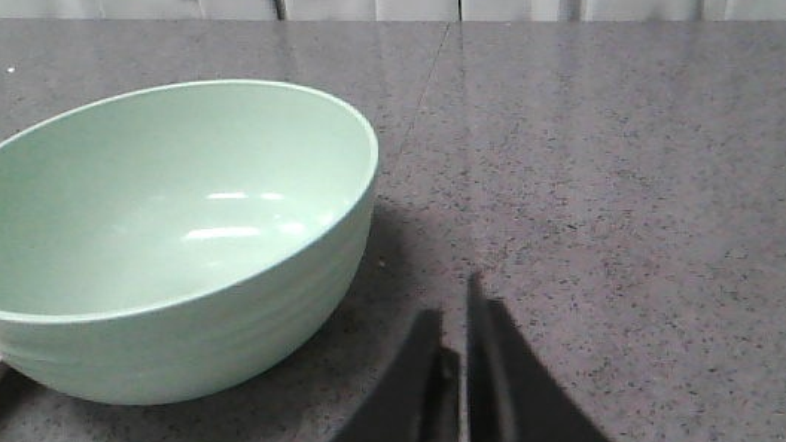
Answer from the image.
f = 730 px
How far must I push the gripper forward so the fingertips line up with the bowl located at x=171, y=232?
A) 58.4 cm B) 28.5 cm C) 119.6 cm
B

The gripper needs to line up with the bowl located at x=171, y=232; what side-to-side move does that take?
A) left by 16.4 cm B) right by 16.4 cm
A

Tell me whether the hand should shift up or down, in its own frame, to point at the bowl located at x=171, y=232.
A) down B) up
A

